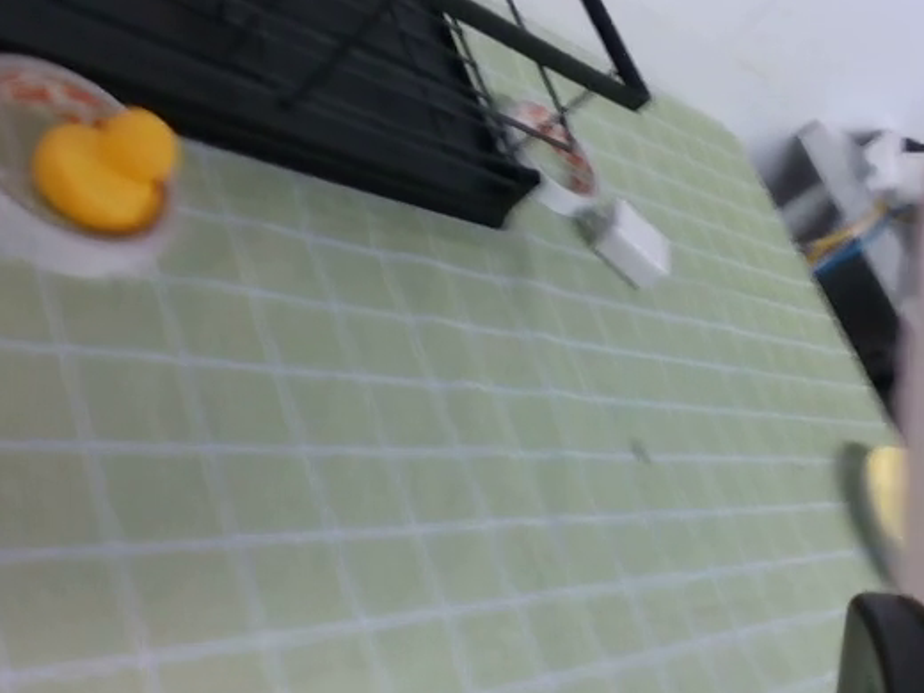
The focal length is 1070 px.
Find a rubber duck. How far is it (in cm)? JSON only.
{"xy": [100, 173], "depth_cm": 42.7}
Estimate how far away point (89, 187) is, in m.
0.424
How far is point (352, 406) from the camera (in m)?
0.502
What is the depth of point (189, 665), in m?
0.375
